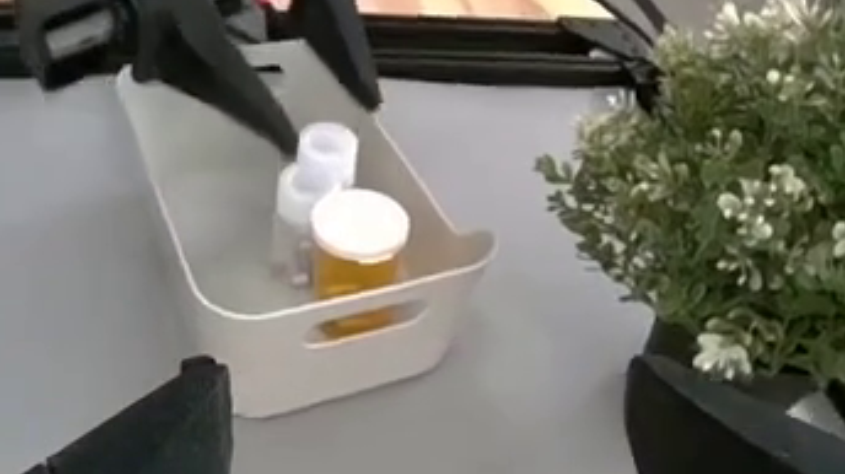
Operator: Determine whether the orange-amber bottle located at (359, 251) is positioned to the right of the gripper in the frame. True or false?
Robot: False
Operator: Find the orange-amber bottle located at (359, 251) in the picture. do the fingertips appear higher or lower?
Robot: Lower
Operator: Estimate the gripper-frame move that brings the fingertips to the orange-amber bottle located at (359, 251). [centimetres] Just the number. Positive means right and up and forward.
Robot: -1.7, -6.6, 24.2
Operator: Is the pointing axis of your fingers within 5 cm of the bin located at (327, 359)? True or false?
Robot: False
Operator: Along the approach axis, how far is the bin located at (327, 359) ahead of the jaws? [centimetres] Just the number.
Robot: 21.0
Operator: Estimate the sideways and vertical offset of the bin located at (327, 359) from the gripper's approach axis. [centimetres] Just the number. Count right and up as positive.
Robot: -3.0, -10.4
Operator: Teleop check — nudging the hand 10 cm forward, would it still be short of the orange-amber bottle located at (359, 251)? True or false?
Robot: True
